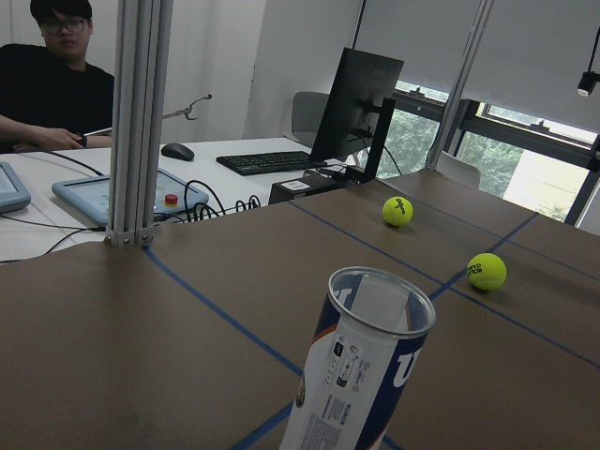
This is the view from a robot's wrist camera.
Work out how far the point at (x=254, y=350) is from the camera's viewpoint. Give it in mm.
The distance from the camera to the point at (x=254, y=350) is 536 mm.
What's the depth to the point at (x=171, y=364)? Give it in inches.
The z-distance from the camera to the point at (x=171, y=364) is 19.1 in.
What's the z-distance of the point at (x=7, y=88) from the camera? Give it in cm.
From the lens, the point at (x=7, y=88) is about 149.6 cm away.
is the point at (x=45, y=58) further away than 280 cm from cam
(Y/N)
N
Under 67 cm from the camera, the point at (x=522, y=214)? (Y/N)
N
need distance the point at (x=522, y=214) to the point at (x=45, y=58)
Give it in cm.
Measured point to point, the point at (x=522, y=214) and the point at (x=45, y=58) are 171.6 cm apart.
